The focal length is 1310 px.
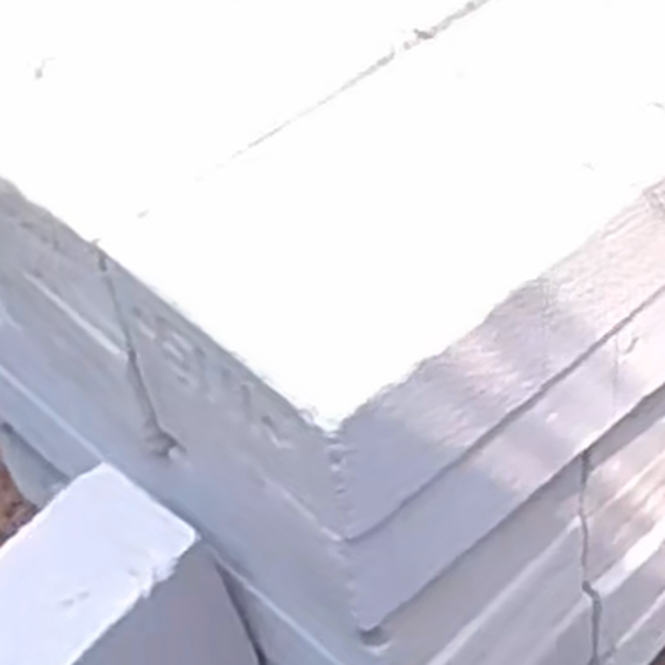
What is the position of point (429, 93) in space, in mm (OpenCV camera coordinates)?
(59, -145, 790)

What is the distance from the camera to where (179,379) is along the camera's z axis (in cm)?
75.9

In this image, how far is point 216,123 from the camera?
803 mm

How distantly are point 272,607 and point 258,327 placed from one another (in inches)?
11.15

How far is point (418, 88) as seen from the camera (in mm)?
795

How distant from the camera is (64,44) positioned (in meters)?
0.861

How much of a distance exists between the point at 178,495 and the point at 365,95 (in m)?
0.305

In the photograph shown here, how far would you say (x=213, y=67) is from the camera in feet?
2.740

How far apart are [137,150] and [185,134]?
0.098 feet

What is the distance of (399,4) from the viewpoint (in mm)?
840

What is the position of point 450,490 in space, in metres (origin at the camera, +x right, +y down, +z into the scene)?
(0.067, 0.089, 0.742)

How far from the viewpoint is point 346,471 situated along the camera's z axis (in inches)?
25.83

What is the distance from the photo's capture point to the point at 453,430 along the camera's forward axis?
707 millimetres

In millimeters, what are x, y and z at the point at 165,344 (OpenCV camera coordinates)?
(-92, 6, 744)

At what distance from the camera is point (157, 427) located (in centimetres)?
85.2

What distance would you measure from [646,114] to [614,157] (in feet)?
0.121
